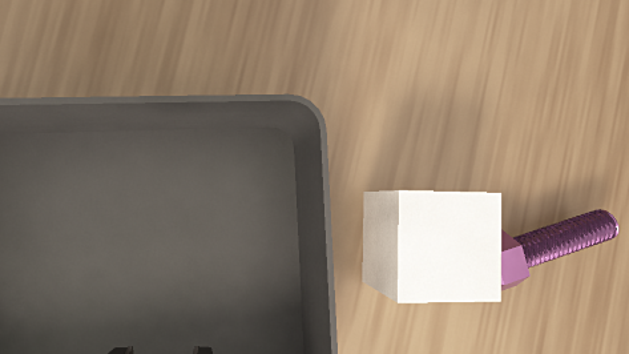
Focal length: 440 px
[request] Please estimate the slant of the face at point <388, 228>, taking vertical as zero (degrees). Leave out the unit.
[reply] 0
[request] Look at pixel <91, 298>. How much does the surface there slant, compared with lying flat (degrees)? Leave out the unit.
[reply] 0
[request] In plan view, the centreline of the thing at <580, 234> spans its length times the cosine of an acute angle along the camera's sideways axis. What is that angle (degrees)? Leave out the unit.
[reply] 16
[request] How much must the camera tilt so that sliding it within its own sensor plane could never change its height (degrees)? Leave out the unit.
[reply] 12
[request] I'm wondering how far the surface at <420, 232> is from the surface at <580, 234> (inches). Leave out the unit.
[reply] 3.7
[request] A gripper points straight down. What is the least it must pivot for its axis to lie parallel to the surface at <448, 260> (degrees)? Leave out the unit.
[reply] 90
